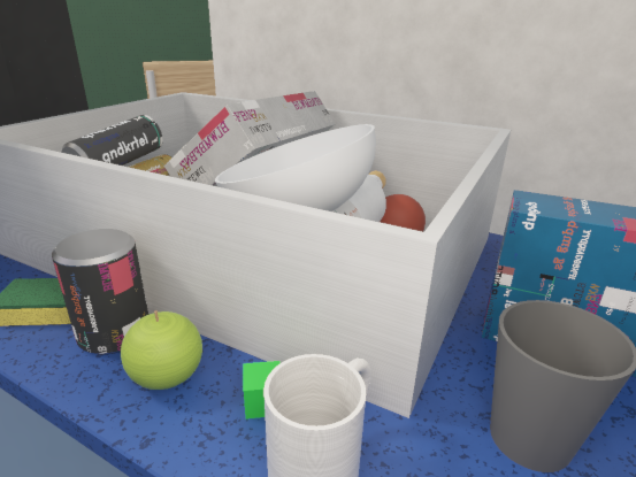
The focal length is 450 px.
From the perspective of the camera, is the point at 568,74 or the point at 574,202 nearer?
the point at 574,202

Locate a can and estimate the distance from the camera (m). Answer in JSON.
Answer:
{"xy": [100, 287], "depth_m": 0.414}

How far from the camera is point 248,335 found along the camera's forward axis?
17.50 inches

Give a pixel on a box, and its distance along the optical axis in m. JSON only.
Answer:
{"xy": [248, 133], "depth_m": 0.537}

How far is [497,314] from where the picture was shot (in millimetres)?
469

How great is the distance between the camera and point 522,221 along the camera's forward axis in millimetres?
421

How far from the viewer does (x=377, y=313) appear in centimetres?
35.9

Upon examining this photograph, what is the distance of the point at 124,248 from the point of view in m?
0.424

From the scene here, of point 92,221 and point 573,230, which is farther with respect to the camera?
point 92,221

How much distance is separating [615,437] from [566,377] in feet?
0.475

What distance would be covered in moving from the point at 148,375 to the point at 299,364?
142 mm

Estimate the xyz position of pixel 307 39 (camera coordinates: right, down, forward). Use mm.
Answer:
(-27, -500, 1140)

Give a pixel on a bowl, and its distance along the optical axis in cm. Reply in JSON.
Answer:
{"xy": [311, 177], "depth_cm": 39.2}

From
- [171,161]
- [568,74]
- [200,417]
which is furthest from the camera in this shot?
[568,74]

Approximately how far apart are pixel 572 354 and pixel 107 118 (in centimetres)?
71.5

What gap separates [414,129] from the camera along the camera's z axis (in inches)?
26.80

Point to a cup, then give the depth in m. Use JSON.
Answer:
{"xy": [548, 397], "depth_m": 0.304}

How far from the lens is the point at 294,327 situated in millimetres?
409

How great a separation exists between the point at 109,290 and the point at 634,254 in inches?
18.60

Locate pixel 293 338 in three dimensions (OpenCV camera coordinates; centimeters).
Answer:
(-2.3, 9.3, 41.6)

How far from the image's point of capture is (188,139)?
2.950 feet
